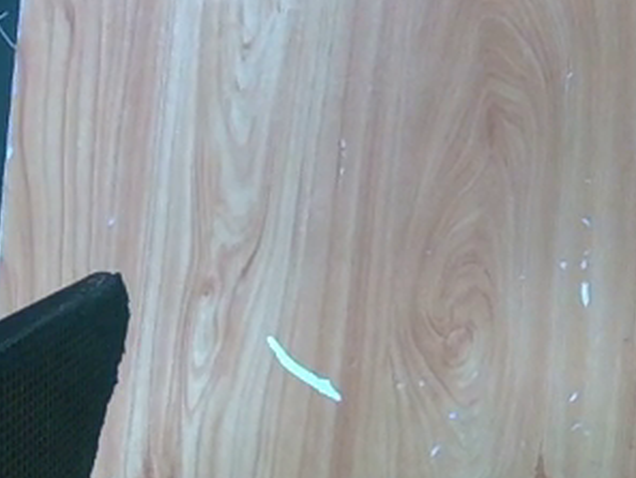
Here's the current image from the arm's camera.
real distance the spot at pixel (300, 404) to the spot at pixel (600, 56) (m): 0.168
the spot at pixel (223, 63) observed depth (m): 0.333
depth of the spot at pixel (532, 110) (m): 0.330
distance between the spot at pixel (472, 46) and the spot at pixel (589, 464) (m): 0.160
